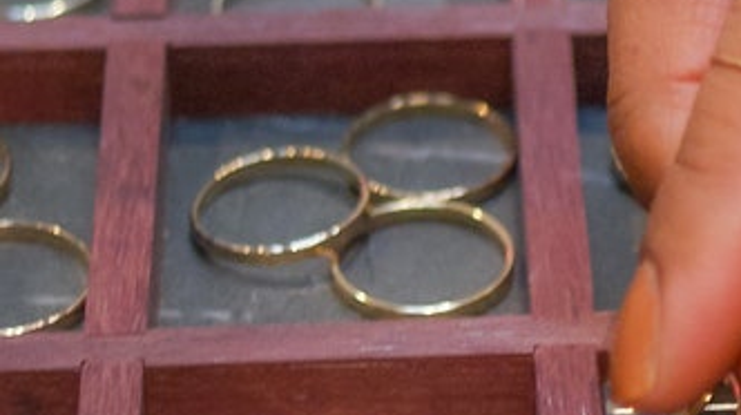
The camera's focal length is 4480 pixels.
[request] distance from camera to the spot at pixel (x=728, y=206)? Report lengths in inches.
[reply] 15.3 in
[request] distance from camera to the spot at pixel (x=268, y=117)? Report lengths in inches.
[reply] 18.4 in
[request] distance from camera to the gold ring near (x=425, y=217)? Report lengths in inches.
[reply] 17.9 in
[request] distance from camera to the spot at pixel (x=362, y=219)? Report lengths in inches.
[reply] 17.8 in
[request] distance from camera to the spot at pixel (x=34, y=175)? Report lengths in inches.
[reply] 18.0 in
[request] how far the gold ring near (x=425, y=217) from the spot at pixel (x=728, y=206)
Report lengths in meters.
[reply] 0.074 m
